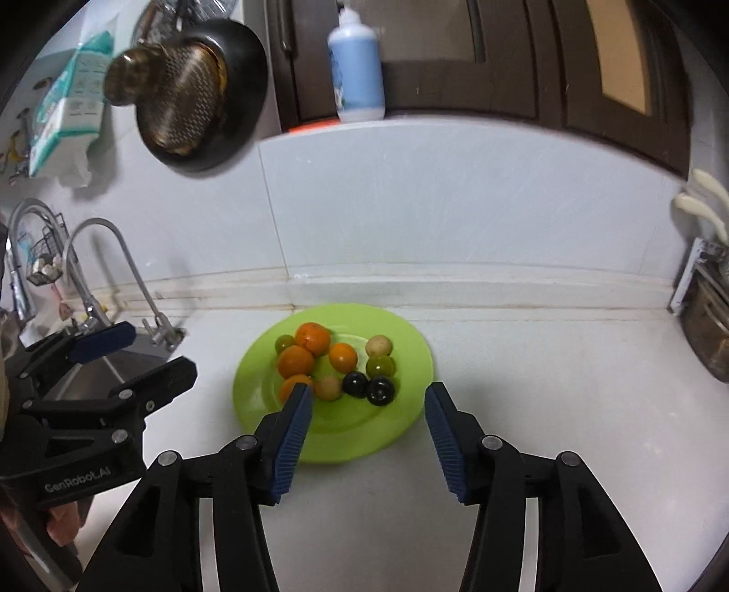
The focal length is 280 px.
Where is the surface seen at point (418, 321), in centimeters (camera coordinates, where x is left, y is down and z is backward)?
(-6.6, 1.1, -36.9)

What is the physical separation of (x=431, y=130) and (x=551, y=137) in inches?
5.88

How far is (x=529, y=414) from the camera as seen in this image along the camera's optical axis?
0.782 feet

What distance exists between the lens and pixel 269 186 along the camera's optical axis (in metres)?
0.320

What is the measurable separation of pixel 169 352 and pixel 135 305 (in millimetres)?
247

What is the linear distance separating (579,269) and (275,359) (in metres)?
0.444

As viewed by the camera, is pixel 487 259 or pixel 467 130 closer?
pixel 467 130

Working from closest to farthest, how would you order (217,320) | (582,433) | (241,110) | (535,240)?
(582,433) → (241,110) → (535,240) → (217,320)

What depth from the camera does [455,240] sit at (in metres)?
0.340

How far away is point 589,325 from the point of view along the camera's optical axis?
320mm

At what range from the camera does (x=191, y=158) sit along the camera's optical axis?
268 mm

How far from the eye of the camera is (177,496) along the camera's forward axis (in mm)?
48

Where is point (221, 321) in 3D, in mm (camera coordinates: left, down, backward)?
(241, 14, -416)

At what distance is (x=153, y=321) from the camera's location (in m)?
0.443

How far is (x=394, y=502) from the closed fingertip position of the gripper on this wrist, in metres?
0.136

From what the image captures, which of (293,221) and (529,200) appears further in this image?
(293,221)

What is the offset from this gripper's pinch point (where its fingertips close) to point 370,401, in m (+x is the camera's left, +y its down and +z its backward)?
(-0.001, 0.048, -0.130)

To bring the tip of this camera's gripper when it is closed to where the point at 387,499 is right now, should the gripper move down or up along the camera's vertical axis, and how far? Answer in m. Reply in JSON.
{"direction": "down", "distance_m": 0.117}

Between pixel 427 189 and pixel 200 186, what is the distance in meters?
0.314

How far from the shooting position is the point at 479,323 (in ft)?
1.161

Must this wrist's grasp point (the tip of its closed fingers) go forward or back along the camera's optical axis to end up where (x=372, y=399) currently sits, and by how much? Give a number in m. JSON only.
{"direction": "forward", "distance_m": 0.128}

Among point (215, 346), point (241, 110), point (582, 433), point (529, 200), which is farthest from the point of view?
point (215, 346)

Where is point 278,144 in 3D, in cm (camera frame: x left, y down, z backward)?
(10.9, -20.3, -28.4)

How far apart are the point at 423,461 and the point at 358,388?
0.307 feet

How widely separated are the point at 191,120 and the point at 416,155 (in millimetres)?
275

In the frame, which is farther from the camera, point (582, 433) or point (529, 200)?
point (529, 200)

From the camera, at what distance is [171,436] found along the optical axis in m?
0.245
